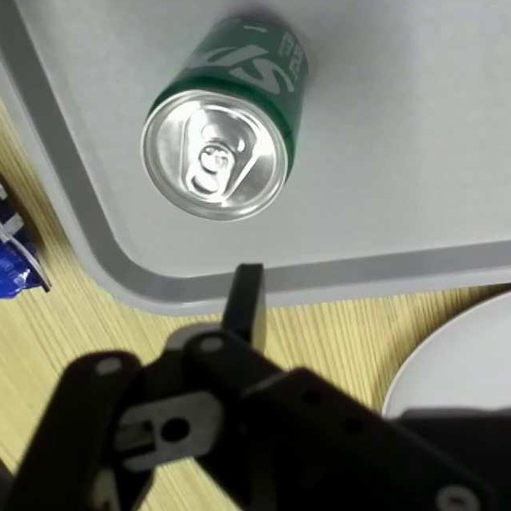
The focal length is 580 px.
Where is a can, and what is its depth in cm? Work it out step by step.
Location: (224, 115)
Edges: (152, 103), (298, 128)
Span in pixels = sqrt((298 - 152)**2 + (128 - 103)**2) = 148 px
Real span ~ 5.2 cm
Distance from the camera = focal length * real span / span in pixels = 580 * 5.2 / 148 = 20.4 cm
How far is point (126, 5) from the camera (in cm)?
28.8
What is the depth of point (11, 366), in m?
0.43
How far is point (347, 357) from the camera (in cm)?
40.4
